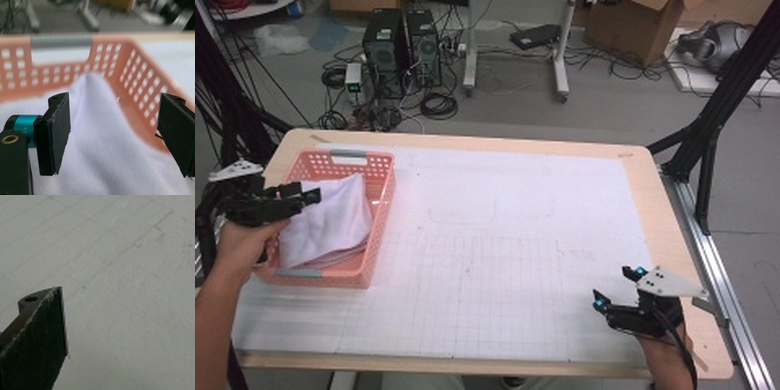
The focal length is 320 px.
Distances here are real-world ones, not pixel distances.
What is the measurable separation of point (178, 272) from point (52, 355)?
0.385 feet

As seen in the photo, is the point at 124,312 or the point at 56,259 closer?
the point at 124,312

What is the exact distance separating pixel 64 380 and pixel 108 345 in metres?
0.027

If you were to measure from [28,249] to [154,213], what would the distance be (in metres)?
0.093

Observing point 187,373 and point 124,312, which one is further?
point 124,312

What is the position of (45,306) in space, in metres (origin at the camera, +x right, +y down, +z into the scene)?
(-0.014, 0.004, 0.093)

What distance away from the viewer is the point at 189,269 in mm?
191

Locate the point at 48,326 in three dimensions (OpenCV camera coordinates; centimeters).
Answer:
(-1.3, 1.0, 9.3)

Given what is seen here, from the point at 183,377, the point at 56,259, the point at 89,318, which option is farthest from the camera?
the point at 56,259

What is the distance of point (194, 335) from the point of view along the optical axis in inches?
6.34

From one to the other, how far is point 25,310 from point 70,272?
106 mm

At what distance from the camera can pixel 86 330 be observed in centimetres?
16.6

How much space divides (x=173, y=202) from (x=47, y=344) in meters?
0.181

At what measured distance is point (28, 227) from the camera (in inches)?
8.66

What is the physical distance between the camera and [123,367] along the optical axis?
0.152 meters

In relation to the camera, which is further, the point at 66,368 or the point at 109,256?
the point at 109,256

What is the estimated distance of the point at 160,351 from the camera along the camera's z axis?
0.156 metres

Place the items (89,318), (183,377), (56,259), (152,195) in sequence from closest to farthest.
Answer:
(183,377) < (89,318) < (56,259) < (152,195)

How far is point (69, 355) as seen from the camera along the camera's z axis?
15.7 centimetres

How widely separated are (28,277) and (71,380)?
71 millimetres

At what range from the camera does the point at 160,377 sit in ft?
0.484

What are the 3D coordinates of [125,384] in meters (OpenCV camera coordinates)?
(0.014, 0.043, 0.146)

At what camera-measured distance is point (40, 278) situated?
7.49 inches
